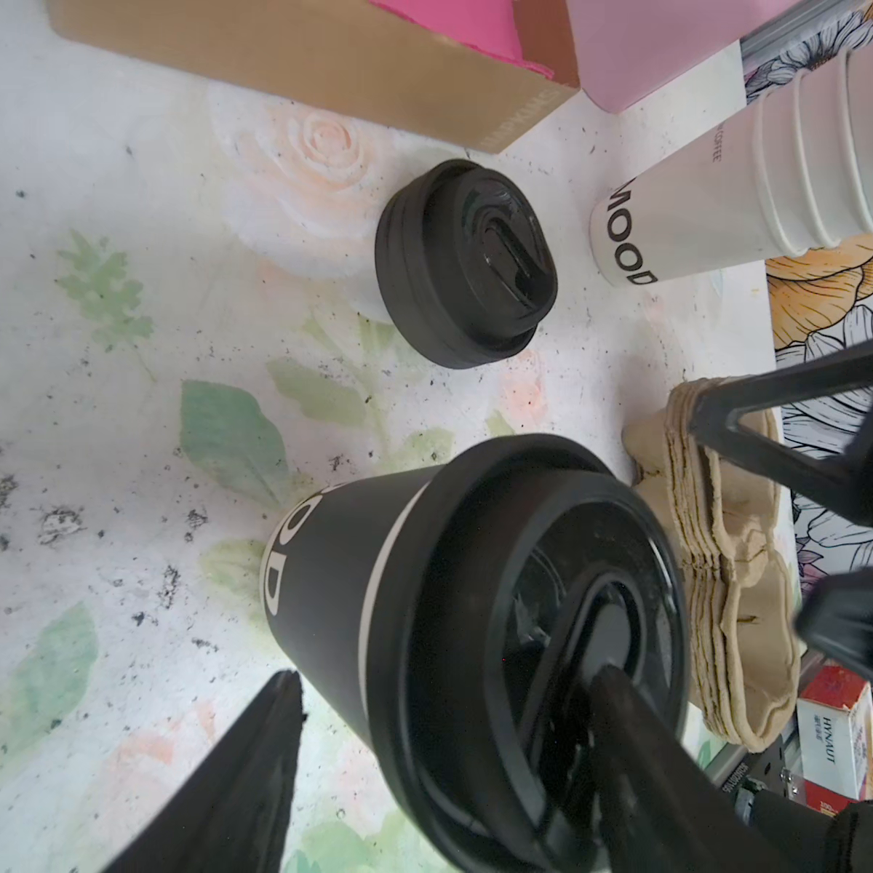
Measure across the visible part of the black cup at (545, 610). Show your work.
Actual span ≈ 7.7 cm
Opposite edges: (368, 744), (658, 526)
Span in pixels = √((658 − 368)² + (744 − 526)²) = 363 px
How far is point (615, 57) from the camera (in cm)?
33.1
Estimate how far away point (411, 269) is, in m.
0.208
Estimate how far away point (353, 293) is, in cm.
21.6
